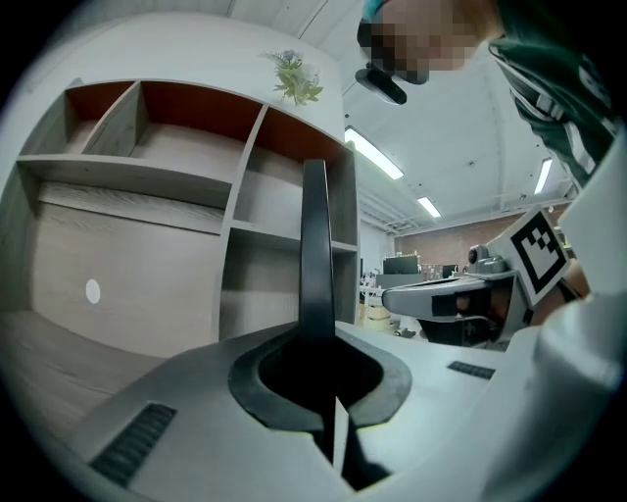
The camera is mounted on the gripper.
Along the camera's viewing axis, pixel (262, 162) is 365 mm out.
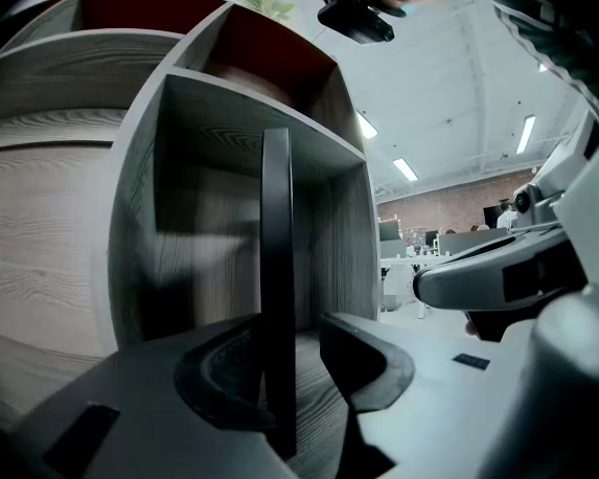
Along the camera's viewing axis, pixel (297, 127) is 153 mm out.
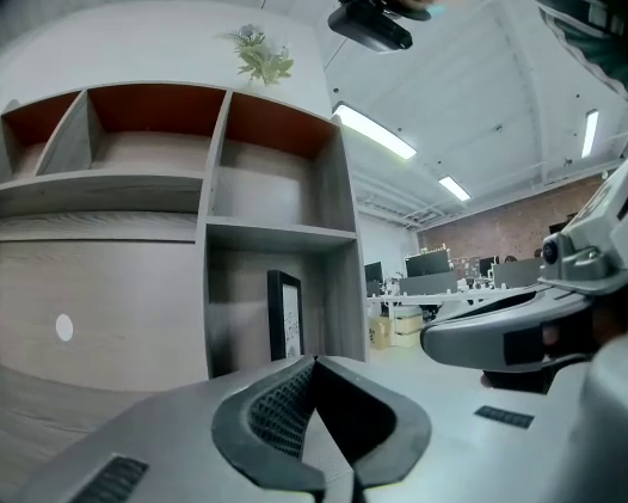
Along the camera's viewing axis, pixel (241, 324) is 335 mm out.
